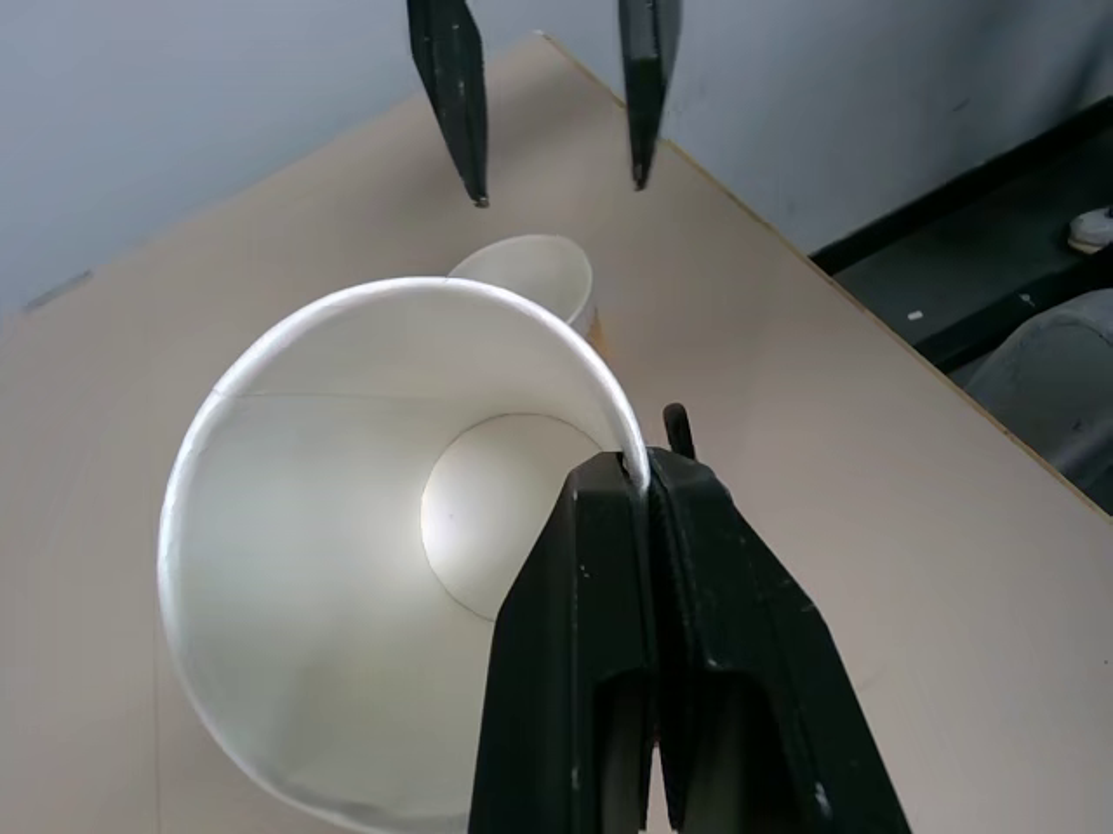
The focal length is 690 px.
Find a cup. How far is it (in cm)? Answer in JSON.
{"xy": [369, 473], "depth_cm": 13.8}
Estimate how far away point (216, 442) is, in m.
0.097
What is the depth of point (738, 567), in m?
0.067
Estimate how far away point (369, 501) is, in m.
0.140
